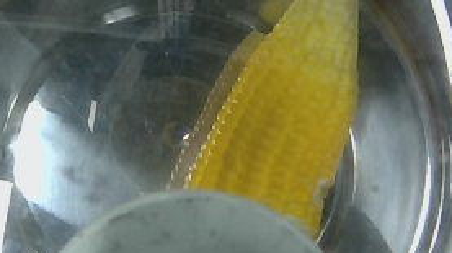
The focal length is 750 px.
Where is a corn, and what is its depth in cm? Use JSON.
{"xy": [278, 115], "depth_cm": 23.5}
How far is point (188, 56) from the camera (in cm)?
25.7
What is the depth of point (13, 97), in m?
0.25
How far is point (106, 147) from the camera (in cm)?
26.6
